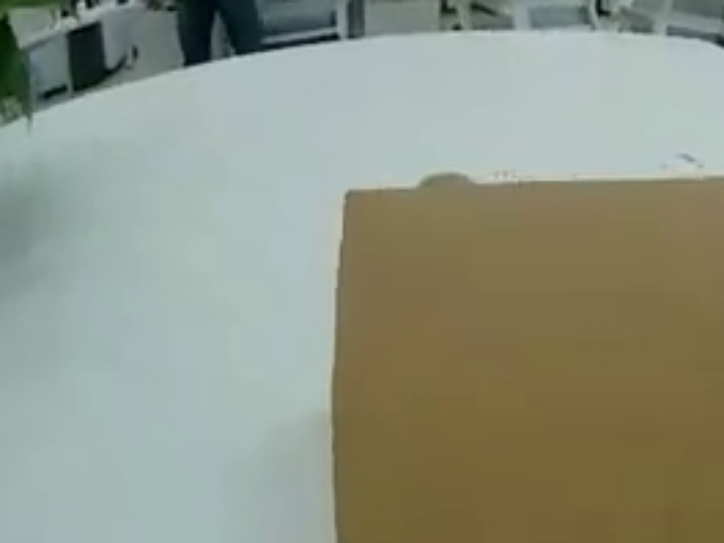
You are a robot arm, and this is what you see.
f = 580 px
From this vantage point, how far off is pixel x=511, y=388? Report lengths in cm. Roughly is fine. About 11 centimeters.
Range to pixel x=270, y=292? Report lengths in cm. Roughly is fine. About 32 centimeters.
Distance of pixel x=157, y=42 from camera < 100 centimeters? No.
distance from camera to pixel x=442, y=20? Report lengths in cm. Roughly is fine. About 288 centimeters.
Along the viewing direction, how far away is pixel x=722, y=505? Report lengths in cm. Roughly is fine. About 8 centimeters.
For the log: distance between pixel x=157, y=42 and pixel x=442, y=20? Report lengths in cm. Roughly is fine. About 150 centimeters.
